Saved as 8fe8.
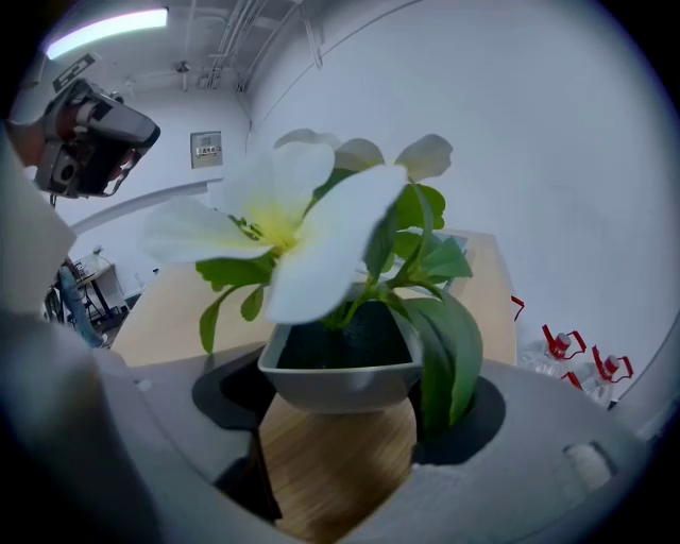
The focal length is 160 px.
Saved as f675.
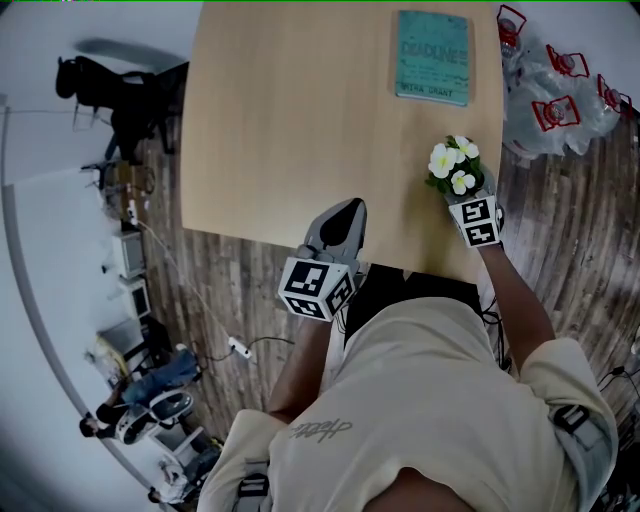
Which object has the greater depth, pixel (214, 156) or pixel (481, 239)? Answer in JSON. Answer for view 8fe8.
{"estimate": "pixel (214, 156)"}
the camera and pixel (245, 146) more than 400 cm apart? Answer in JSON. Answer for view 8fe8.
{"estimate": false}
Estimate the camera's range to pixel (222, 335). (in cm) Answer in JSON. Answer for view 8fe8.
{"estimate_cm": 15.6}
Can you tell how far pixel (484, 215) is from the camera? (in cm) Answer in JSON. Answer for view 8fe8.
{"estimate_cm": 49.9}
